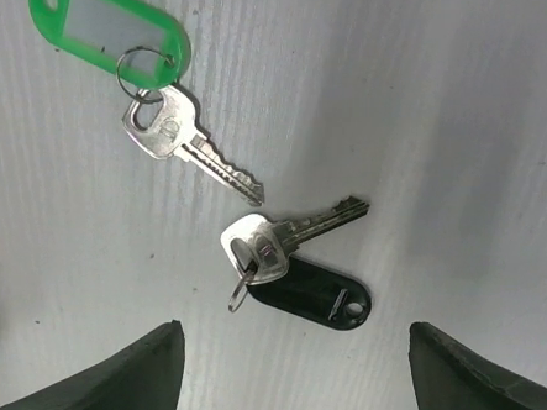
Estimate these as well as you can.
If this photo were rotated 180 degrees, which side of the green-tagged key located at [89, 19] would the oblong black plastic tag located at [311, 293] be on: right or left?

Left

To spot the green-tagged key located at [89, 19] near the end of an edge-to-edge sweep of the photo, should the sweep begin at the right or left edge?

Right

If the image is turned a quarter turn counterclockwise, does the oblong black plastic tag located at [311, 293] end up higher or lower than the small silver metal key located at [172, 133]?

Higher

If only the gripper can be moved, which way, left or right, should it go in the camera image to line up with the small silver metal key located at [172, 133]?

Left

